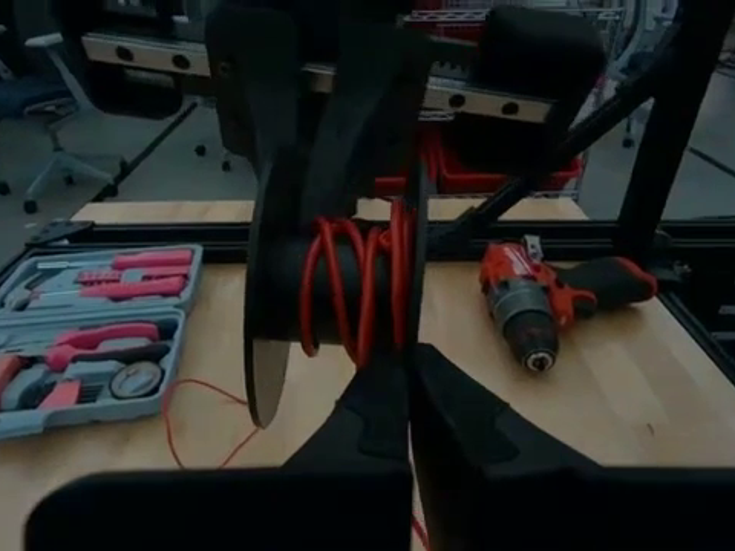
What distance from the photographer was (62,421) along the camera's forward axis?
1.241 feet

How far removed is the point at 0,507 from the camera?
334mm

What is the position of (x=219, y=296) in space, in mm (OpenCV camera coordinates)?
(-163, 23, 546)

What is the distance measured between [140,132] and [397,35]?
4.015 metres

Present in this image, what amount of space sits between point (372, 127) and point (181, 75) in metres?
0.081

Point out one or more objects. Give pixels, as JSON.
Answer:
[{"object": "thin red cords", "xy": [362, 283]}]

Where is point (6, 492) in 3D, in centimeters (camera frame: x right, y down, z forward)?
(-25.5, 15.3, 34.4)

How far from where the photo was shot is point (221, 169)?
3.097 meters

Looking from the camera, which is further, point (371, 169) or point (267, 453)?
point (267, 453)

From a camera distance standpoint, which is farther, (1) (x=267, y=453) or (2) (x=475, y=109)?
(1) (x=267, y=453)

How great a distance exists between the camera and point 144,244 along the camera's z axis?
0.614m

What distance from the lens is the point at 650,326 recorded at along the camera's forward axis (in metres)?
0.496

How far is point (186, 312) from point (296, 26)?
0.399m

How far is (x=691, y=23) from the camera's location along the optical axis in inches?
17.88

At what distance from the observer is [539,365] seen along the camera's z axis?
42.3cm

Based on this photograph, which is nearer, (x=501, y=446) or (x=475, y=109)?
(x=501, y=446)

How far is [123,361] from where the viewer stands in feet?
1.419

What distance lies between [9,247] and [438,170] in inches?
78.12
